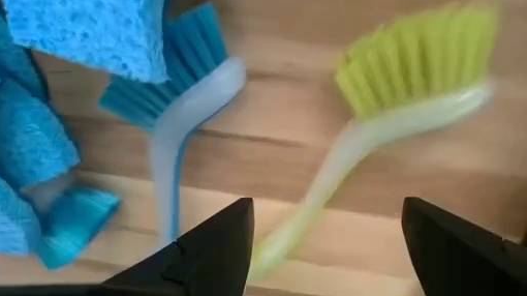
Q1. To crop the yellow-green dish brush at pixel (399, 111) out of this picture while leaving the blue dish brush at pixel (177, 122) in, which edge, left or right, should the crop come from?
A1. right

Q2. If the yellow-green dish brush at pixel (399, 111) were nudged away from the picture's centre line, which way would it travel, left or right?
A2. right

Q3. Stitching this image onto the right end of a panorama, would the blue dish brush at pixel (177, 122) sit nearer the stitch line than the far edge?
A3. yes

